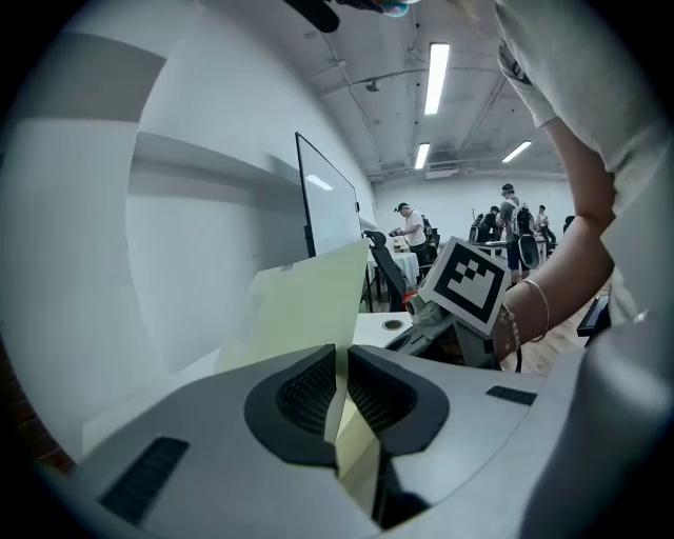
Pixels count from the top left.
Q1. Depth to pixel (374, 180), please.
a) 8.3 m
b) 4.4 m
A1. b

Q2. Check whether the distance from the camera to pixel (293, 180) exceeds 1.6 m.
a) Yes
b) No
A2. b

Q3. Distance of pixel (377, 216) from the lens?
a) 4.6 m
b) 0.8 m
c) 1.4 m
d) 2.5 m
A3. a

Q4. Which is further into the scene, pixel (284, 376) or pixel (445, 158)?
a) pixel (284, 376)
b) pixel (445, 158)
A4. b

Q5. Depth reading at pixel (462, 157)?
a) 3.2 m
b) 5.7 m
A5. a

